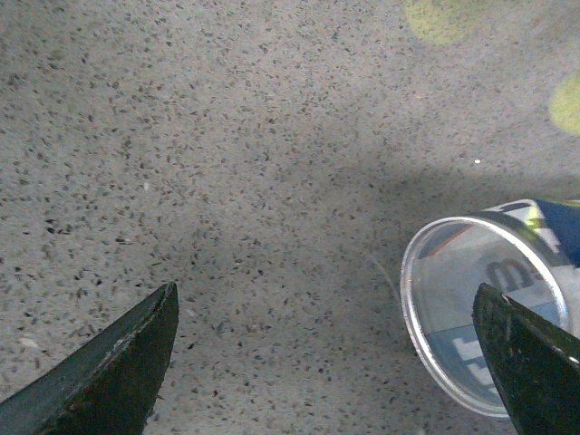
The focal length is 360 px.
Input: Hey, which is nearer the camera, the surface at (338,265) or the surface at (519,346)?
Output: The surface at (519,346)
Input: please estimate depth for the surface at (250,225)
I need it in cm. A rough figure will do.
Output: 15 cm
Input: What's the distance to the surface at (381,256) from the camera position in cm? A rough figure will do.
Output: 18 cm
